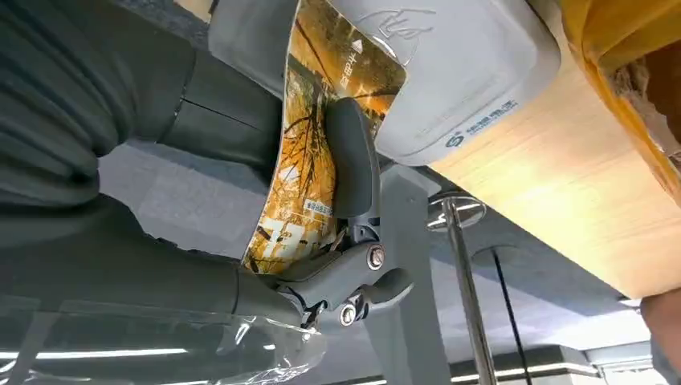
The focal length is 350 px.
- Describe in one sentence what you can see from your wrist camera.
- A dark grey gripper is holding a glossy package printed with golden-brown scenery beside a wooden tabletop, with a grey plastic container on the table and metal table legs and a grey floor beyond.
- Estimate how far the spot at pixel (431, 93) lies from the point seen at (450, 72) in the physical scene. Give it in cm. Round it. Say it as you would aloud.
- one centimetre
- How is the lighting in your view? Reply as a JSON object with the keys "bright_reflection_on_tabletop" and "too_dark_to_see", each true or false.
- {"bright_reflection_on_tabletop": true, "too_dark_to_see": false}
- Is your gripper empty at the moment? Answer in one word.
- No
